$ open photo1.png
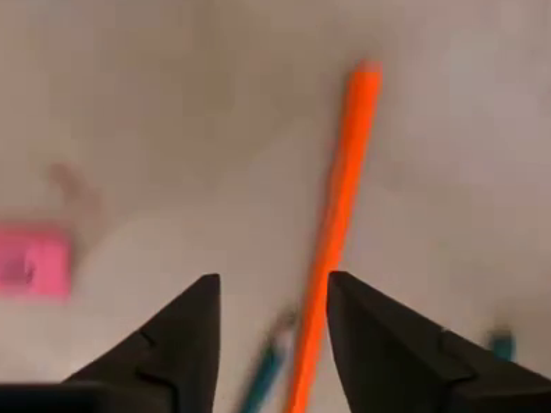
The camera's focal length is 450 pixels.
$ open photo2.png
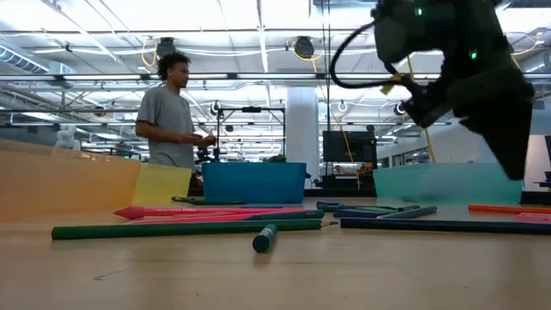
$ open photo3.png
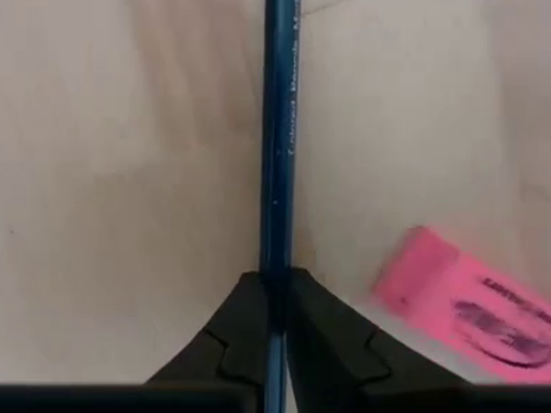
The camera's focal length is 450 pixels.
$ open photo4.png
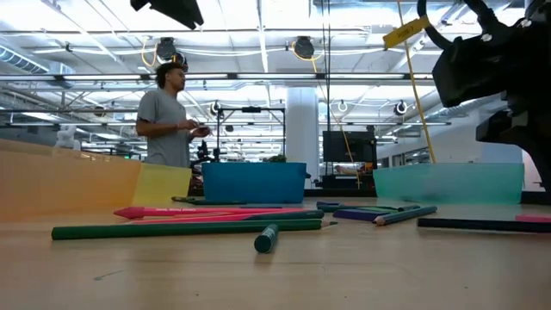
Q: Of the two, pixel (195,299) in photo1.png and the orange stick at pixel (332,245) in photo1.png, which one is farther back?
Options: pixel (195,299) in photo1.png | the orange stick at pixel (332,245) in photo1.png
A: the orange stick at pixel (332,245) in photo1.png
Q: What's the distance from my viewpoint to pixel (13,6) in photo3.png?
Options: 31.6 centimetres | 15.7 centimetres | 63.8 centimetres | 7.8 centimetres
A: 7.8 centimetres
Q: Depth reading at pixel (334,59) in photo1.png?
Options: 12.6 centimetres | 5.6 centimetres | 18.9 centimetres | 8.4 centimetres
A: 12.6 centimetres
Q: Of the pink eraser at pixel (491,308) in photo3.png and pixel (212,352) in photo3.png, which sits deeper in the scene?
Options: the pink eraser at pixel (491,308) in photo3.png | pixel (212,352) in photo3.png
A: the pink eraser at pixel (491,308) in photo3.png
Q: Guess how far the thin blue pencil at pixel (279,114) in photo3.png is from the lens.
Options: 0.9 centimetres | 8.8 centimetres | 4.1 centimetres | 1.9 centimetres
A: 8.8 centimetres
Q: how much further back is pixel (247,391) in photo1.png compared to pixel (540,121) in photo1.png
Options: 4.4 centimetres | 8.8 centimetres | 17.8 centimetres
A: 4.4 centimetres
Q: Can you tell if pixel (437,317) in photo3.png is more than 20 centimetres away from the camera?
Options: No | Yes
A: No
